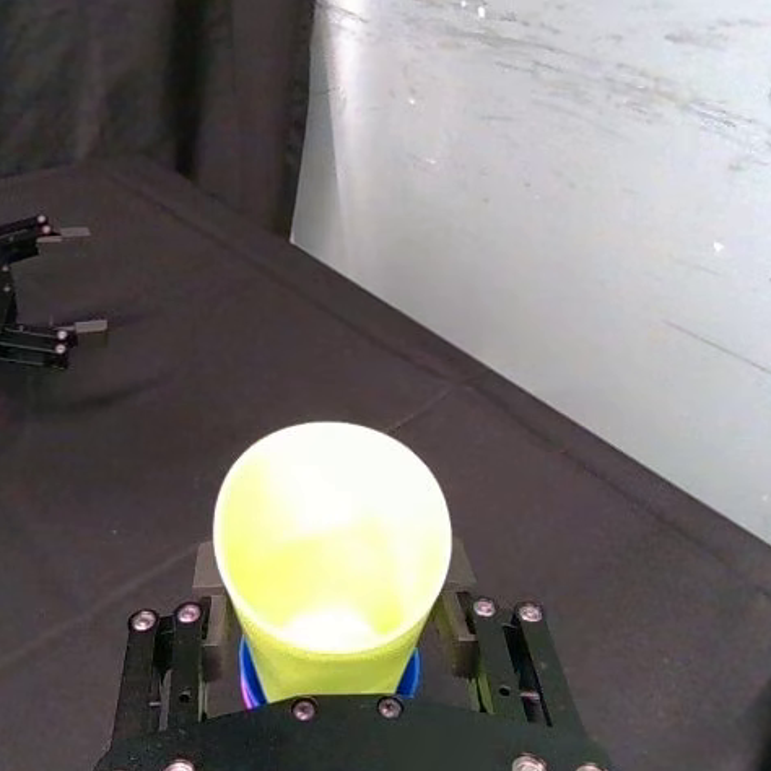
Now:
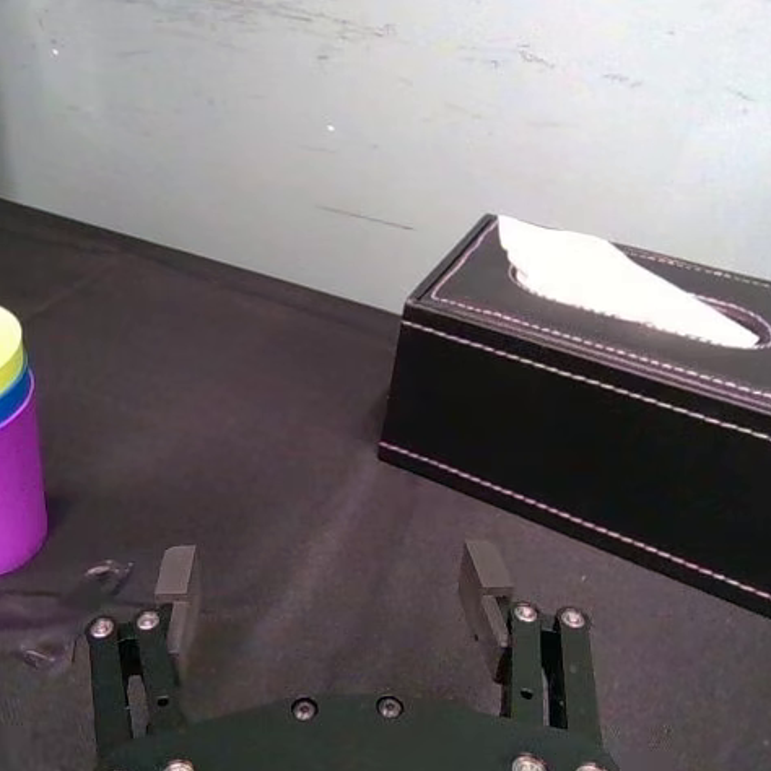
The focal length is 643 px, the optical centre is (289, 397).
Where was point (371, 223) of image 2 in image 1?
[737, 360]
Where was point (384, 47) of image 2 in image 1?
out of view
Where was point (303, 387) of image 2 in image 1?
[658, 643]
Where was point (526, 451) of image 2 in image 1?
out of view
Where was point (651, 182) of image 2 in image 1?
out of view
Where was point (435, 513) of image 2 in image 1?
out of view
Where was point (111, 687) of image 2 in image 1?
on the gripper
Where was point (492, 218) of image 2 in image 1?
out of view
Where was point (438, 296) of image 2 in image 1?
out of view
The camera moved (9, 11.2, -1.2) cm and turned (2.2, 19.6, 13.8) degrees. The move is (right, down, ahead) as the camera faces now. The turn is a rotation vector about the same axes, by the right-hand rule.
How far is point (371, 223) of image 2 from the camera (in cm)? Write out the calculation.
In image 1: (737, 360)
Lens distortion: small
Without the rotation = (737, 360) rotated by (-2.2, -19.6, -13.8) degrees = (450, 322)
Parallax in y = 322 - 223 = 99 px
Pixels from centre = 322 - 397 = -75 px
Depth = (focal length * move down - pixels from centre * move ahead) / parallax = (643 * 11.2 - (-75) * (-1.2)) / 99 = (7201.6 - 90) / 99 = 7111.6 / 99 = 71.8 cm
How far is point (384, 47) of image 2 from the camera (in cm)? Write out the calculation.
In image 1: out of view, so can't triangulate
Depth by eye ~ 61.5 cm
